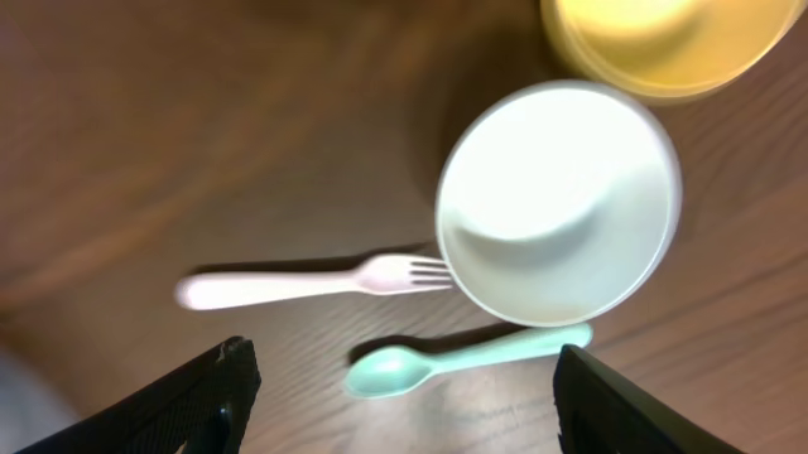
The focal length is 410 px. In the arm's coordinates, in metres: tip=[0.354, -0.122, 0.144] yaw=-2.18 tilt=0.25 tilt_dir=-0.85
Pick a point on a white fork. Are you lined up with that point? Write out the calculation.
White fork: pixel (394, 273)
Where the gripper would land: (386, 236)
Gap right in the picture ≈ 0.005 m
Gap up in the picture ≈ -0.021 m
Picture right, in the arm's axes = (cos(yaw), sin(yaw)) = (cos(-2.18), sin(-2.18)) = (-0.572, -0.820)
Picture up, in the arm's axes = (-sin(yaw), cos(yaw)) = (0.820, -0.572)
Move = gap right * picture right + gap up * picture up = 0.005 * (-0.572, -0.820) + (-0.021) * (0.820, -0.572) = (-0.020, 0.008) m
Target = tip + move = (0.354, -0.122) + (-0.020, 0.008) = (0.334, -0.114) m
Length of the move = sqrt((-0.020)^2 + 0.008^2) = 0.022 m
Lined up (within 0.02 m)? 0.022 >= 0.02, so no
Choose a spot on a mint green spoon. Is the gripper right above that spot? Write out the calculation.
Mint green spoon: pixel (392, 371)
Where the gripper would land: (386, 236)
Gap right in the picture ≈ 0.003 m
Gap up in the picture ≈ -0.087 m
Picture right, in the arm's axes = (cos(yaw), sin(yaw)) = (cos(-2.18), sin(-2.18)) = (-0.572, -0.820)
Picture up, in the arm's axes = (-sin(yaw), cos(yaw)) = (0.820, -0.572)
Move = gap right * picture right + gap up * picture up = 0.003 * (-0.572, -0.820) + (-0.087) * (0.820, -0.572) = (-0.073, 0.047) m
Target = tip + move = (0.354, -0.122) + (-0.073, 0.047) = (0.281, -0.075) m
Length of the move = sqrt((-0.073)^2 + 0.047^2) = 0.087 m
Lined up (within 0.02 m)? 0.087 >= 0.02, so no
